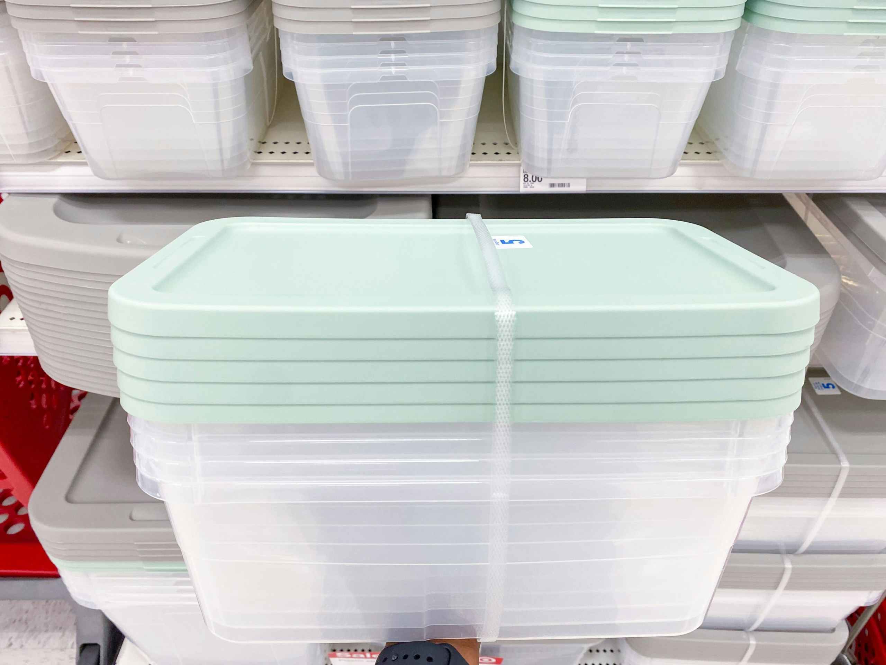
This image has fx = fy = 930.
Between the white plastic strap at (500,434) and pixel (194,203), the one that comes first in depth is the white plastic strap at (500,434).
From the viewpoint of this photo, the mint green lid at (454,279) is 44.9 cm away.
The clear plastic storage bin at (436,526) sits 46.8 cm from the camera.
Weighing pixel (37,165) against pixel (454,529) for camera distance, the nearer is pixel (454,529).
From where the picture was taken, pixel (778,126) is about 52.9 cm away.
